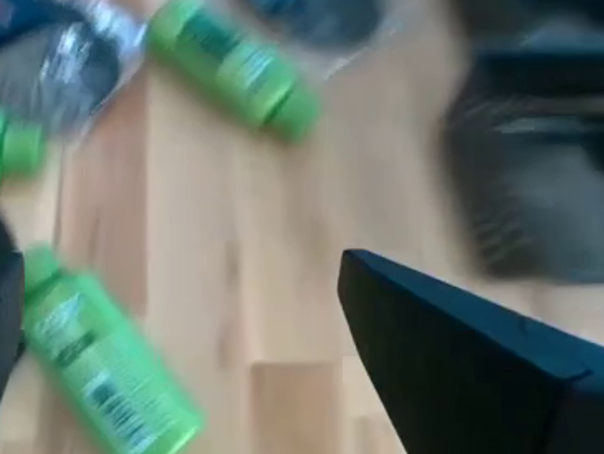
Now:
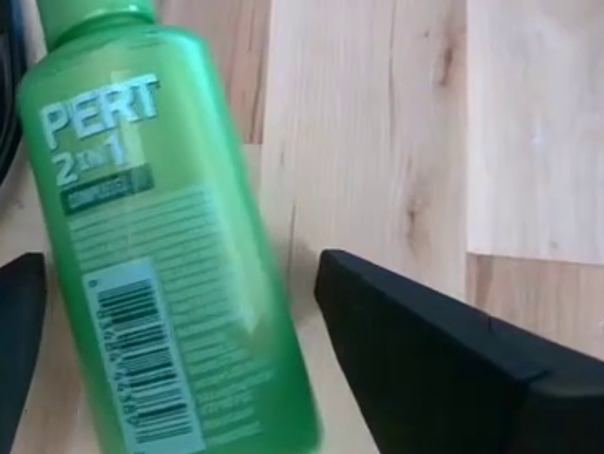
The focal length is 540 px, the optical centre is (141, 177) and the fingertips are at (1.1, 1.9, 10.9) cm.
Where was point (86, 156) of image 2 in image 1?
[59, 336]
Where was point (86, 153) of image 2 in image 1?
[59, 334]
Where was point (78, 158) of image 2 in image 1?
[55, 337]
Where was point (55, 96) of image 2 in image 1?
[40, 313]
